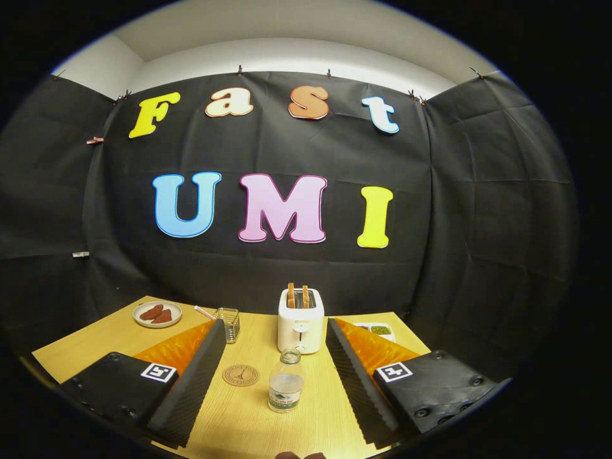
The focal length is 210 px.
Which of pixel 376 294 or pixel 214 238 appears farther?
pixel 376 294

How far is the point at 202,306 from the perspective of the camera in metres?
0.796

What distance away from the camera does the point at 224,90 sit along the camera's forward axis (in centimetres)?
76.0

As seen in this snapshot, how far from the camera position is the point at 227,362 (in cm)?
40.3

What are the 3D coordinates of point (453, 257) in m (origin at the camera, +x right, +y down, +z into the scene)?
(0.725, 0.140, 0.820)

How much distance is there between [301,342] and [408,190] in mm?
854

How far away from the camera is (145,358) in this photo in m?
0.062

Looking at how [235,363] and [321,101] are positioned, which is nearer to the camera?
[235,363]

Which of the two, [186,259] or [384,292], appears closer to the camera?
[186,259]

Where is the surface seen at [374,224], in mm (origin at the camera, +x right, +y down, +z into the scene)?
(298, -25, 874)

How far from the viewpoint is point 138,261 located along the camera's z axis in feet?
2.471

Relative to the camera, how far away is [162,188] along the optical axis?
0.745 metres

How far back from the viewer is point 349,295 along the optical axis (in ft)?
2.823

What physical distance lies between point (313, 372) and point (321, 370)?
0.021 m

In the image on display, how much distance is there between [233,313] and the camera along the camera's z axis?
1.925 feet

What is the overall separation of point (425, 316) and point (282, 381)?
3.156 feet

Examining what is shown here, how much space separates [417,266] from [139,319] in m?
1.226
